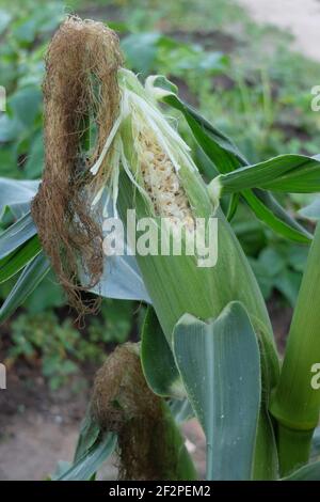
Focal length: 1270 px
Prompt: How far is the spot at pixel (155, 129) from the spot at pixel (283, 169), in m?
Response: 0.082 meters

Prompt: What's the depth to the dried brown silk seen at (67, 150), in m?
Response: 0.760 meters

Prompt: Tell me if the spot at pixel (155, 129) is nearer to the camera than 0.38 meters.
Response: no

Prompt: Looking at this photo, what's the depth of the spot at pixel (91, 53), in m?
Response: 0.747 meters

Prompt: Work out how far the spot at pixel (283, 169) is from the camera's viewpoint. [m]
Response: 0.762 meters

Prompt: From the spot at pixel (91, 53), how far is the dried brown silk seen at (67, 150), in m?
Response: 0.059 meters

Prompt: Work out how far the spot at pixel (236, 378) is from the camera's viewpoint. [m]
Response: 0.743 meters

